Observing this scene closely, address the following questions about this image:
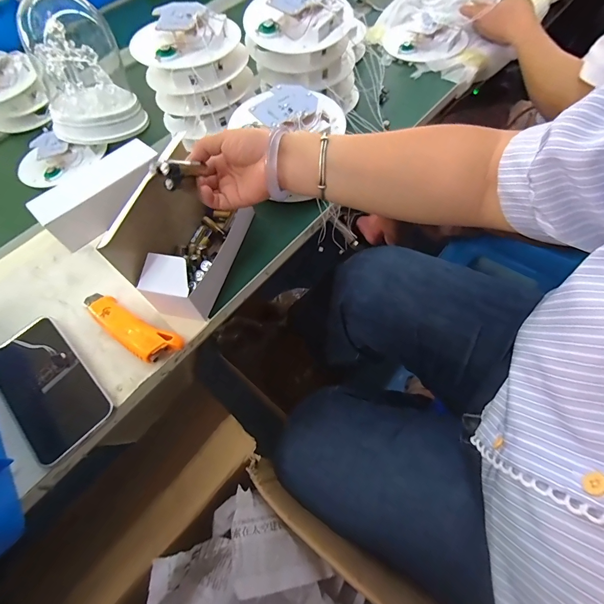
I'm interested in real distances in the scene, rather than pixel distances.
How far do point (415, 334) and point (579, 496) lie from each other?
0.26 m

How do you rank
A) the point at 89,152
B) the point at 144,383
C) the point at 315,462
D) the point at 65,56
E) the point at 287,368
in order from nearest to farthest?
the point at 144,383
the point at 315,462
the point at 65,56
the point at 89,152
the point at 287,368

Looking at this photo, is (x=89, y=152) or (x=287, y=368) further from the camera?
(x=287, y=368)

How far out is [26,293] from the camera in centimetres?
41.9

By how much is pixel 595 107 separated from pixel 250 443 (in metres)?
0.46

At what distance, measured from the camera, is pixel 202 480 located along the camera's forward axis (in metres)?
0.44

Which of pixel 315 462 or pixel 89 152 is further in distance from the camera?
pixel 89 152

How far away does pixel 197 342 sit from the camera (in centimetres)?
38.3

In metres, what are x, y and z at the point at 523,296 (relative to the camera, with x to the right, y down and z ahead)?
(0.299, -0.007, 0.452)

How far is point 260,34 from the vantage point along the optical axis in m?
0.46

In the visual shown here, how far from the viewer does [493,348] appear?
1.387ft

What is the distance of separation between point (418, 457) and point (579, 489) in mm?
250

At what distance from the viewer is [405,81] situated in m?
0.59

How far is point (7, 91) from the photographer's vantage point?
581mm

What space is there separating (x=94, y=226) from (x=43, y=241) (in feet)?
0.26

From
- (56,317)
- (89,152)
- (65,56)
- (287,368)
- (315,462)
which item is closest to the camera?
(56,317)

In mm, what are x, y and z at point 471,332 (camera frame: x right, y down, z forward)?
(219, 40, 432)

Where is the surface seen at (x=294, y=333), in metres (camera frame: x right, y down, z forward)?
(-0.021, 0.084, 0.877)

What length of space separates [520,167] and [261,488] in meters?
0.43

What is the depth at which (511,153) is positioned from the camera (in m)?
0.26

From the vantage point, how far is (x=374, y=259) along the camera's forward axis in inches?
18.34

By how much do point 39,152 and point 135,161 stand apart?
0.21 metres

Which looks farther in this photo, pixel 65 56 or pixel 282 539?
pixel 65 56
